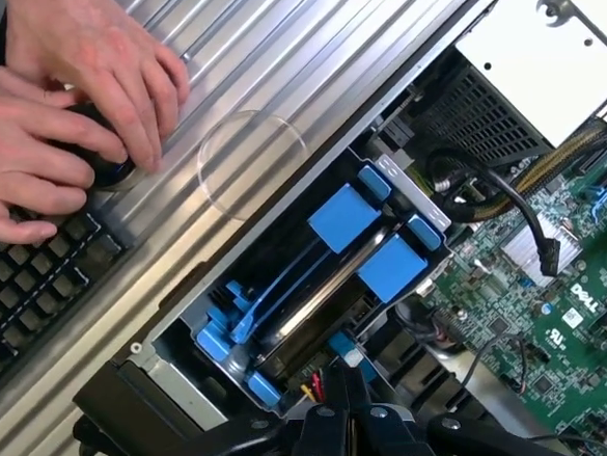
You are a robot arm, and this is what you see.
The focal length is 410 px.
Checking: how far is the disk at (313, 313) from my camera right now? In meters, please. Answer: The disk at (313, 313) sits about 0.195 meters away.
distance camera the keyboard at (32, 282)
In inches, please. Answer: Roughly 12.8 inches.
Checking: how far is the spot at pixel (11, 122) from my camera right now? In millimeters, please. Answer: Around 252 millimeters.
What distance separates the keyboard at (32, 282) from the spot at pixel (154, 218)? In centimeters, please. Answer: Just about 10.4 centimeters.
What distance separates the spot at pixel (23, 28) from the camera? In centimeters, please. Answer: The depth is 28.3 centimeters.
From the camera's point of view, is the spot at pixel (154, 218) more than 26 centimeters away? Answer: yes
